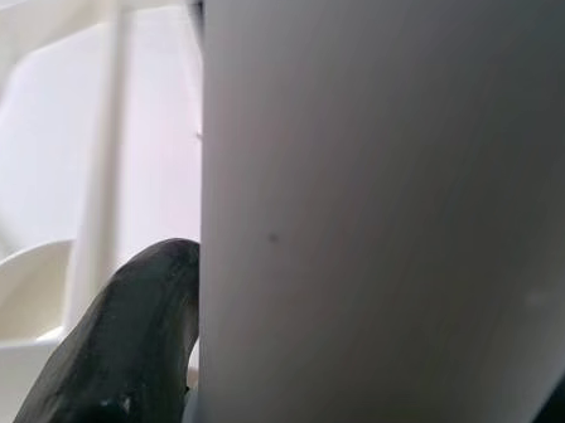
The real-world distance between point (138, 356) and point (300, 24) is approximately 4 cm.
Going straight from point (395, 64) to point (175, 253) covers 4 cm.
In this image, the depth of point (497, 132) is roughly 5 cm.
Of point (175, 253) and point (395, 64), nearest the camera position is point (395, 64).
